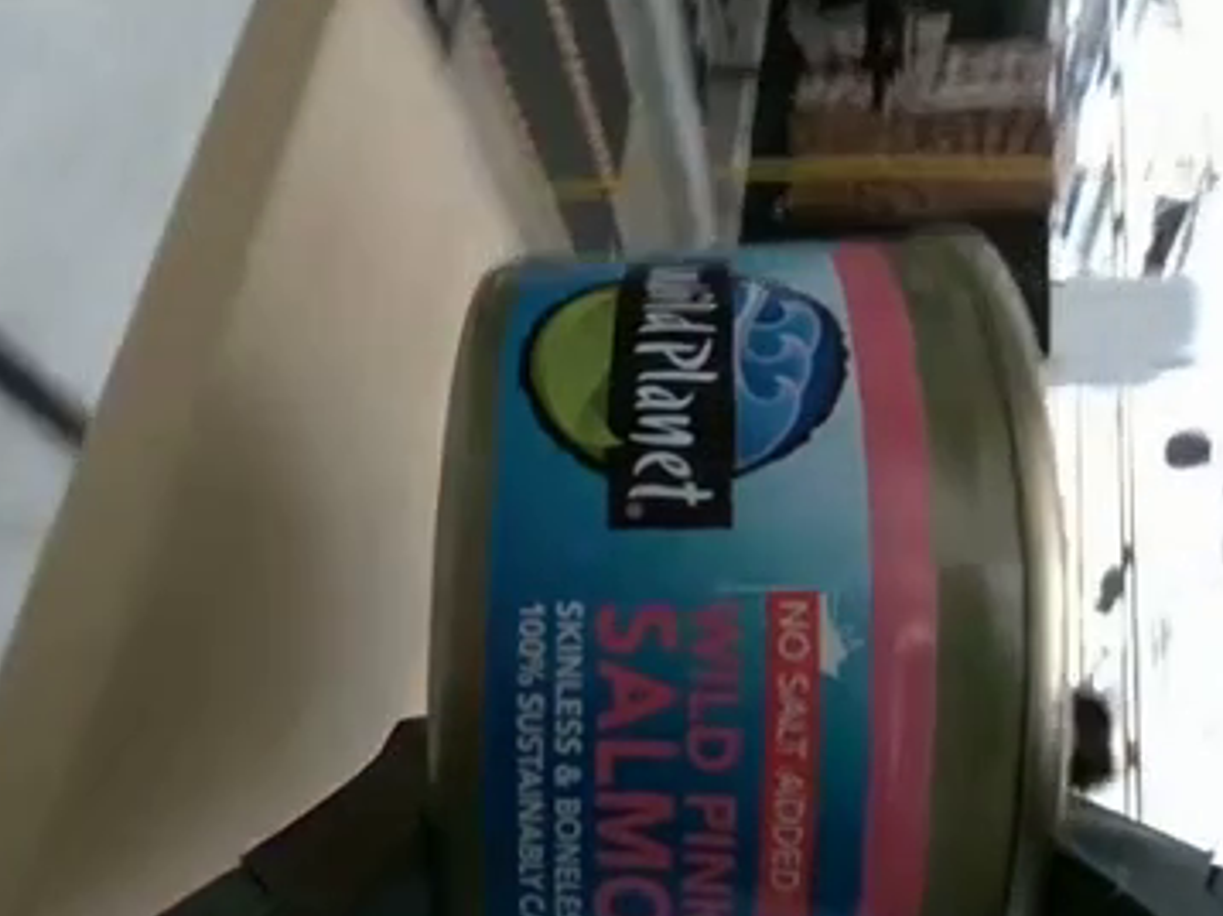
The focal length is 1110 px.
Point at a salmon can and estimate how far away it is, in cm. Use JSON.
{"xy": [753, 610], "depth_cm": 7.7}
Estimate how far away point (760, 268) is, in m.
0.09
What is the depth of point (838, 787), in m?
0.08
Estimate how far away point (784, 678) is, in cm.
7.7
